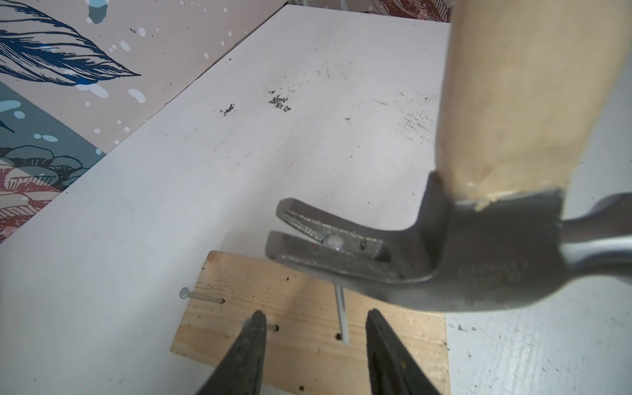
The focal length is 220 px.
Depth to the wood block at (310,362), please. Reply in plain English. -> It's roughly 16cm from the lens.
For a straight-on approach to the wood block at (310,362), what lateral and vertical repositioning does the gripper need first? Reply in plain English. -> It needs 0cm to the left and 8cm down.
